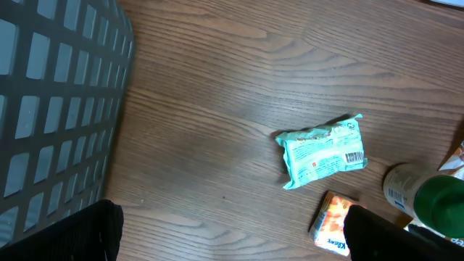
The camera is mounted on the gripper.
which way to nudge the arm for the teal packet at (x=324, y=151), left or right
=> Right
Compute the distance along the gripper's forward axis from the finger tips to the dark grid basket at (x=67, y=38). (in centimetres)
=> Roughly 9.7cm
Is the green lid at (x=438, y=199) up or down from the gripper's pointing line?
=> Down
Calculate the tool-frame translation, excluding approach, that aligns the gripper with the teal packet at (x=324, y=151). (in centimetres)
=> Right 12.1cm, down 8.8cm
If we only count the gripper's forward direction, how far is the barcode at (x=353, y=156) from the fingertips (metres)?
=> Roughly 0.199m
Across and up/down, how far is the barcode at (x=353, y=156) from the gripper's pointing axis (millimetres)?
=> Right 163mm, down 99mm
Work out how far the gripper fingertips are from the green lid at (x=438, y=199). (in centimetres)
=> Roughly 28.6cm
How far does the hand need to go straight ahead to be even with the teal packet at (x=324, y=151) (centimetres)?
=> Roughly 19.8cm
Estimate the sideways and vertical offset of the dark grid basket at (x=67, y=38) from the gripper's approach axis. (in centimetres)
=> Left 11.1cm, up 5.9cm
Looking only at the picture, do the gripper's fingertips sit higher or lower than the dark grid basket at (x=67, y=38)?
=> Lower
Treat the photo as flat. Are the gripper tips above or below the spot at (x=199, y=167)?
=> Below
